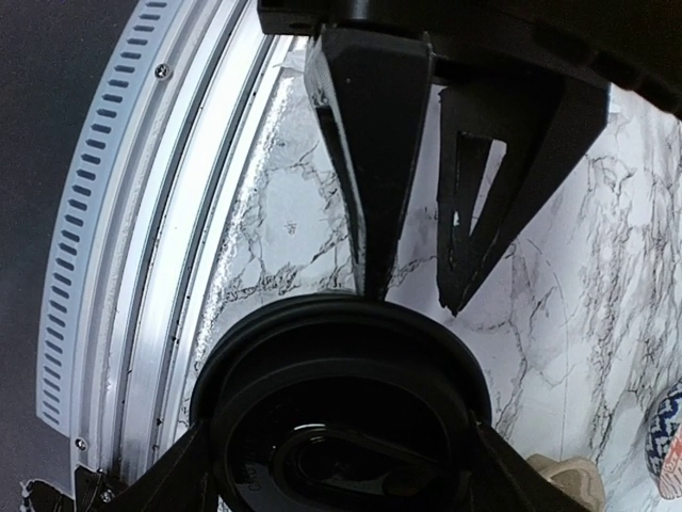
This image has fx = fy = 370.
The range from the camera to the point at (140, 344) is 21.0 centimeters.
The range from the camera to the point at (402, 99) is 6.5 centimeters.
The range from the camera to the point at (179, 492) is 6.9 centimeters.
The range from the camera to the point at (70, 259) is 20.7 centimeters.
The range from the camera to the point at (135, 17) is 19.8 centimeters.
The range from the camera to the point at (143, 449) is 21.4 centimeters.
